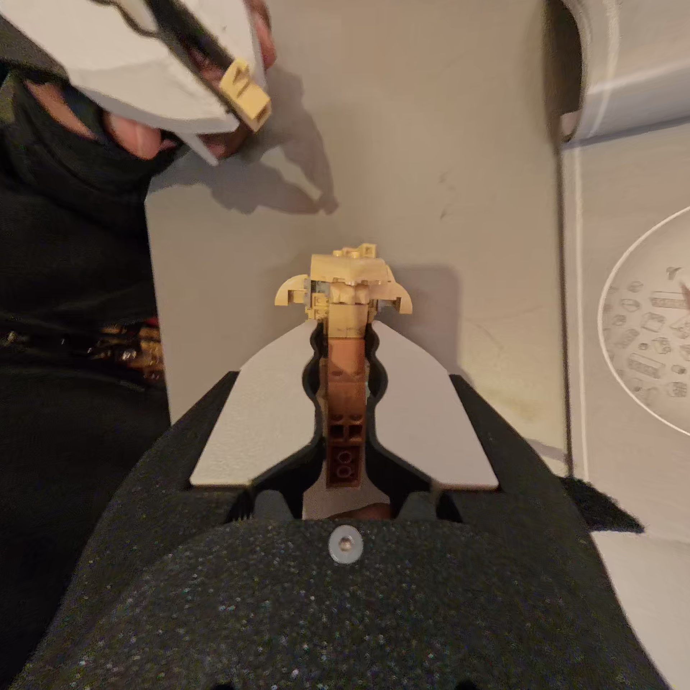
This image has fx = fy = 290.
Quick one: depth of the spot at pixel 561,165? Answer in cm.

The depth is 14.4cm.

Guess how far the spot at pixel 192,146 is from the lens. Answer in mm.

That's 127mm.

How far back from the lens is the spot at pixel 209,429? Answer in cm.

Approximately 7.4cm.

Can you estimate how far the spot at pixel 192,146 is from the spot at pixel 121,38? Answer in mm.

Roughly 40mm in a straight line.

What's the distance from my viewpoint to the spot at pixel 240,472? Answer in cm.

The depth is 6.5cm.

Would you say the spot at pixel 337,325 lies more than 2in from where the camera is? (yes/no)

yes

